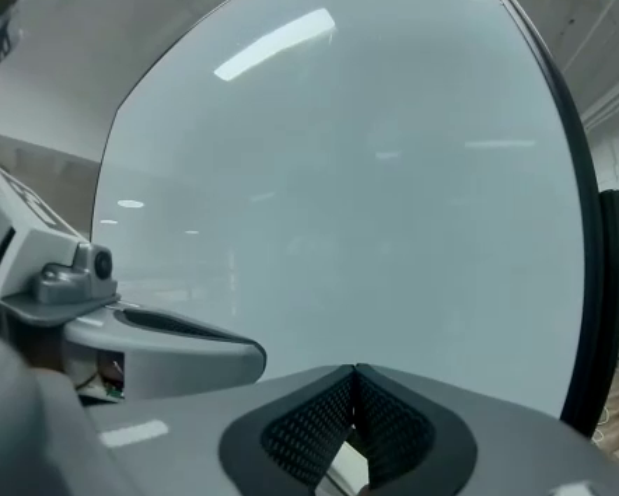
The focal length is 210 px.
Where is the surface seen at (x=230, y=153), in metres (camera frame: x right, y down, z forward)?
(-0.096, -0.111, 0.243)

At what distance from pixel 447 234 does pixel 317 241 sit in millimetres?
103

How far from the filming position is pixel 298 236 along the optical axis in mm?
189

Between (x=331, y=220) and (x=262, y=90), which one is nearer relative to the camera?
(x=331, y=220)

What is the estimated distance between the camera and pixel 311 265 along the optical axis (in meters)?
0.181

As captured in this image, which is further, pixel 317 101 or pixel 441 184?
pixel 317 101

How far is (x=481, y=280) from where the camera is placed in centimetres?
11.0

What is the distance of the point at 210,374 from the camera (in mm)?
95

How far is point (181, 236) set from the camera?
285 millimetres

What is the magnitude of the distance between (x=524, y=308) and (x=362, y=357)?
12.7 centimetres

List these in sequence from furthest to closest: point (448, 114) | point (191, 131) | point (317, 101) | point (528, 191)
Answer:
point (191, 131) > point (317, 101) > point (448, 114) > point (528, 191)

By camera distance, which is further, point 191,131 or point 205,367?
point 191,131

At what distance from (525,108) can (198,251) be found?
36.0 cm

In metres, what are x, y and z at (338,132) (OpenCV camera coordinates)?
(0.022, -0.103, 0.175)

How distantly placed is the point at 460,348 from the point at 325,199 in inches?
6.16

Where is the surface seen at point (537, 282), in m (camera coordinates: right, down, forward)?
(0.146, 0.021, 0.087)

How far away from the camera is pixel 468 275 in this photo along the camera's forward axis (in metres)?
0.115

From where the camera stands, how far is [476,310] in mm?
110

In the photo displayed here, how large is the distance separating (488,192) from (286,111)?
0.204m

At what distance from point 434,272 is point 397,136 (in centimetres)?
11.0

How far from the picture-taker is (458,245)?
121 millimetres

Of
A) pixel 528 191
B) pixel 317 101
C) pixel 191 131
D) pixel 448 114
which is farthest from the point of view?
pixel 191 131

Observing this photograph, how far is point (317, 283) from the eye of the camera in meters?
0.177
